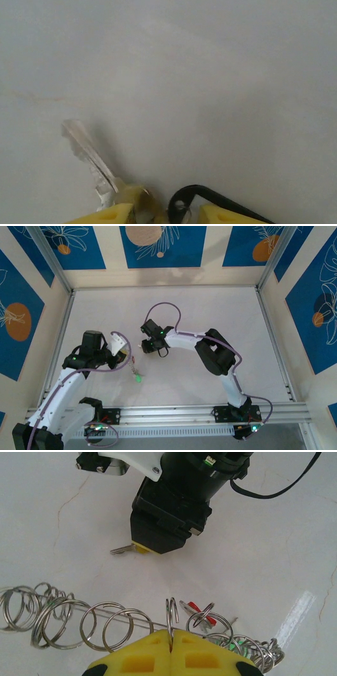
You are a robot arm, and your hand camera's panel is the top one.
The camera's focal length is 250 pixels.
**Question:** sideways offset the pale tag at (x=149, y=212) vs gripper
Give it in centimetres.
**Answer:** 0.7 cm left

